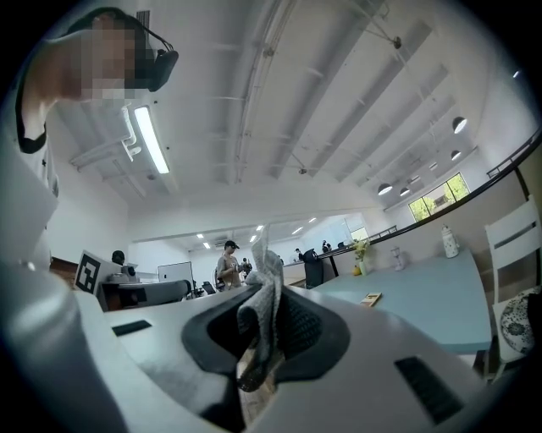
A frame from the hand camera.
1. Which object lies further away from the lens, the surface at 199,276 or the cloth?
The surface at 199,276 is further away.
